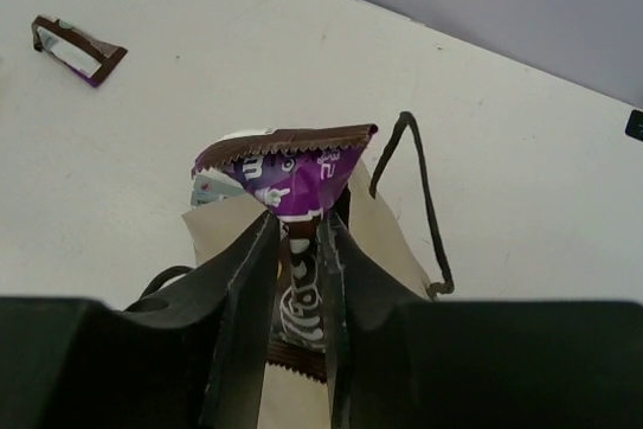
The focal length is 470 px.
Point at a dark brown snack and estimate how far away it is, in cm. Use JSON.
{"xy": [90, 57], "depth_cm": 53.9}
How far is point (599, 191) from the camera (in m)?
0.447
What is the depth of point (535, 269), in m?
0.421
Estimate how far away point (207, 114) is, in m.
0.516
